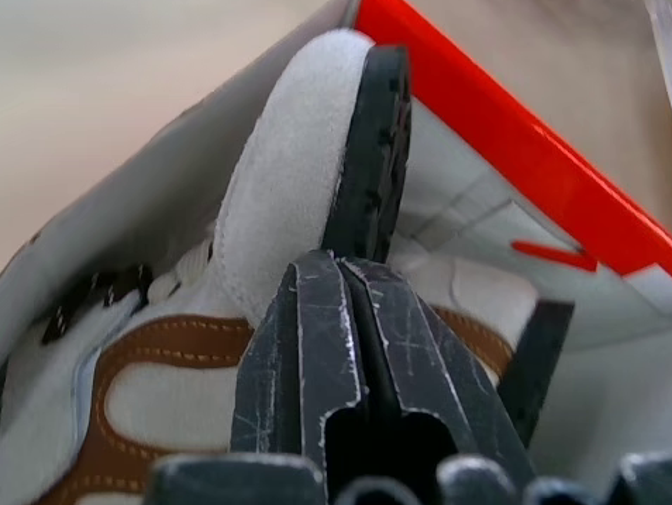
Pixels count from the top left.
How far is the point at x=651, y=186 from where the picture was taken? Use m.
Approximately 0.293 m.
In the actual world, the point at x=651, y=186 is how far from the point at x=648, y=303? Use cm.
Approximately 16.0 cm.
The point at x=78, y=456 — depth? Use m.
Approximately 0.106 m.
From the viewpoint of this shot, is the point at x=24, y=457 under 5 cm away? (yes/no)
No.
